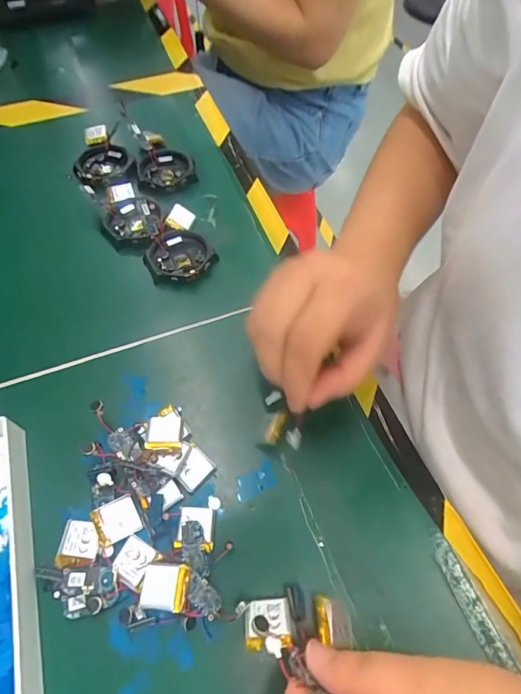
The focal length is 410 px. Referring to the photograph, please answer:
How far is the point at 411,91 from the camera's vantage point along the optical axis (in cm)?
31.1

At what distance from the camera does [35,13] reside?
51.5cm

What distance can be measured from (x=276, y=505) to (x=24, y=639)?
143mm

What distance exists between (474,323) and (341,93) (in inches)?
24.24

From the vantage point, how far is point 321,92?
2.195 feet

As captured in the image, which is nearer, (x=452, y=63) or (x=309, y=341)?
(x=309, y=341)

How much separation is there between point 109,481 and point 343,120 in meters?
0.70

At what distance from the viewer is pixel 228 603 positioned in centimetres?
21.8

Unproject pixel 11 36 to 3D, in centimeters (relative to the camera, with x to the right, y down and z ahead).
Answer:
(-31.0, -38.6, 51.3)

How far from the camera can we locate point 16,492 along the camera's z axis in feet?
0.79

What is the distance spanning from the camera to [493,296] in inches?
8.28

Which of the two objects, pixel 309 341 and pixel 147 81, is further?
pixel 147 81

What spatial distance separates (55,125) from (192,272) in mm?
256

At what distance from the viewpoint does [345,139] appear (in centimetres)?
75.4

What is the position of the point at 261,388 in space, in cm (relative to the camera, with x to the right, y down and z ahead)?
(0.1, 2.8, 27.7)

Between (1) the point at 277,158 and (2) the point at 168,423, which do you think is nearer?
(2) the point at 168,423

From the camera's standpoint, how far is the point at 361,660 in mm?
169

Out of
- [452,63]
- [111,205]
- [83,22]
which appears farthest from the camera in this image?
[83,22]

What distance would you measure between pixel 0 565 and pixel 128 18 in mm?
727

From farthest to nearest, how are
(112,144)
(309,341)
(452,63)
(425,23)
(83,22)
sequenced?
(425,23), (83,22), (112,144), (452,63), (309,341)

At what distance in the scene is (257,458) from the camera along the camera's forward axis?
0.839 feet

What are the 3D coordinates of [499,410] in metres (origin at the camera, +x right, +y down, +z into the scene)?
(0.129, 0.034, 0.223)

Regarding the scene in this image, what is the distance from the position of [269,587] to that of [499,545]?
0.498 ft
